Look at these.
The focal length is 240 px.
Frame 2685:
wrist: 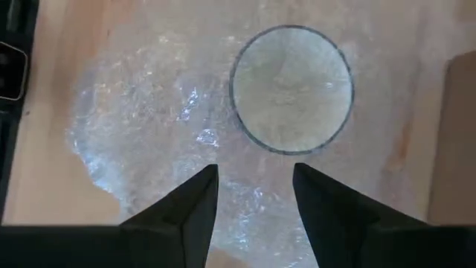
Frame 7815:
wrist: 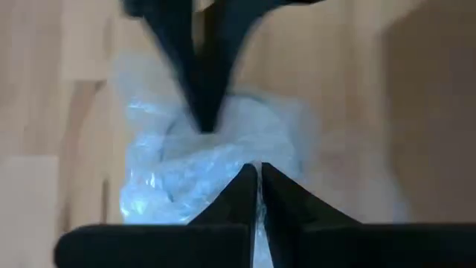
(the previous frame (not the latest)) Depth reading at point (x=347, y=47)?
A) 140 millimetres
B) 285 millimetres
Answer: B
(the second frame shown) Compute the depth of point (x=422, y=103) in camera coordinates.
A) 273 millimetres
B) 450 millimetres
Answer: A
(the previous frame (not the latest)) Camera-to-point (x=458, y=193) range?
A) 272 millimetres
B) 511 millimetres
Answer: A
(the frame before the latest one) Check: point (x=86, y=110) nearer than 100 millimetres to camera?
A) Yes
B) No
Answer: B
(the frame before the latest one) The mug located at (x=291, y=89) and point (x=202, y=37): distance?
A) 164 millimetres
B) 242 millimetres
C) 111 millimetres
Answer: C
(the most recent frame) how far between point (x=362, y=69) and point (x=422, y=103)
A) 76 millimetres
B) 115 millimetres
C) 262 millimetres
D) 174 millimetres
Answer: A
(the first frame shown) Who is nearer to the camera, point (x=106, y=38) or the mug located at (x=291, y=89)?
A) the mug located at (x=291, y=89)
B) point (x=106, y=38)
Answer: B
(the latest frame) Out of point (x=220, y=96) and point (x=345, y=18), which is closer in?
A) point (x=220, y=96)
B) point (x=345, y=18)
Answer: A
